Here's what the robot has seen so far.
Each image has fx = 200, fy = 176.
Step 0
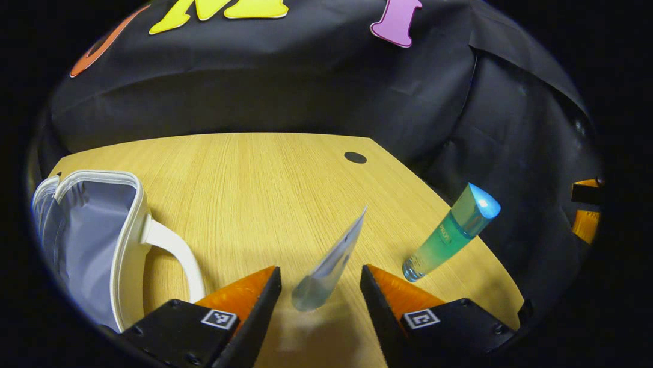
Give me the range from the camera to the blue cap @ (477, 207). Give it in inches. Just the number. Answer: 4
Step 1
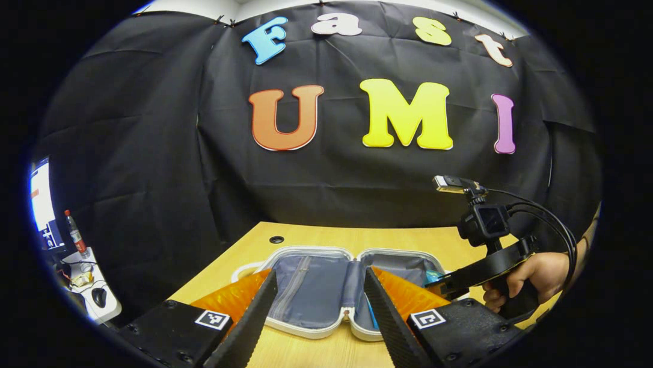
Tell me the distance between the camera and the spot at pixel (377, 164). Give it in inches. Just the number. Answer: 26
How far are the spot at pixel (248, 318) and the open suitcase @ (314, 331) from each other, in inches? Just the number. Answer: 9
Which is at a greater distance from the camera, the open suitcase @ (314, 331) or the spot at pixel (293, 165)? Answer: spot at pixel (293, 165)
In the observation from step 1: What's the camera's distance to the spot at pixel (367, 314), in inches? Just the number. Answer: 10
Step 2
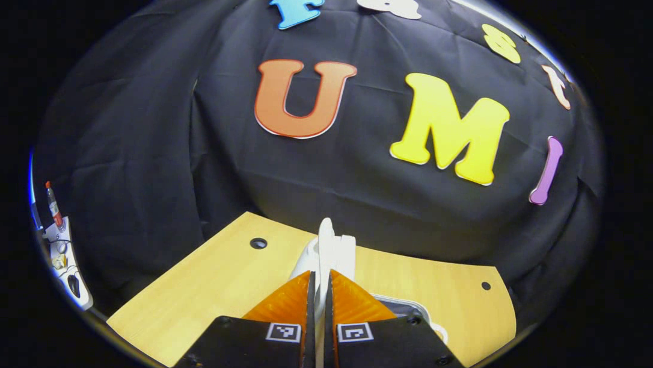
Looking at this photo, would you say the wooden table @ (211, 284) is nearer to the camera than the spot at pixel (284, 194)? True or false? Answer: true
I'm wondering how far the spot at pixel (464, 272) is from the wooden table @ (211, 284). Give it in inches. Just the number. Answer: 31
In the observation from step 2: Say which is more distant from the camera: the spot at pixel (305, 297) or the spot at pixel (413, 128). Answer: spot at pixel (413, 128)
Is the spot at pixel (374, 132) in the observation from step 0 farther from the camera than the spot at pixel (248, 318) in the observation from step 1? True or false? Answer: true
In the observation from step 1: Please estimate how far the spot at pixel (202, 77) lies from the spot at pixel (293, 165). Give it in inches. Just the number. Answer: 27
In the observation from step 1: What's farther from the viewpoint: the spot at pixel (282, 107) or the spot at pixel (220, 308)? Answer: spot at pixel (282, 107)
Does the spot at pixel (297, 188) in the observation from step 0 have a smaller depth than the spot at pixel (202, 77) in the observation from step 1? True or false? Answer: true
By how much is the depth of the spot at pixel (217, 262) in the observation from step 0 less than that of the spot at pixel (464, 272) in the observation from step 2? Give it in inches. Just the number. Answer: 13
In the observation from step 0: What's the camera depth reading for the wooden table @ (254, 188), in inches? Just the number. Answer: 11
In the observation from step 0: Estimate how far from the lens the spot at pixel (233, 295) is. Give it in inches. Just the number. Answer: 3
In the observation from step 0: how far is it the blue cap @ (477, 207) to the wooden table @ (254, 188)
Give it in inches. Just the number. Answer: 11
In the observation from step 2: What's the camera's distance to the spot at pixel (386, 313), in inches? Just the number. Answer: 3
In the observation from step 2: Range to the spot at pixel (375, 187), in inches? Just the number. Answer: 21
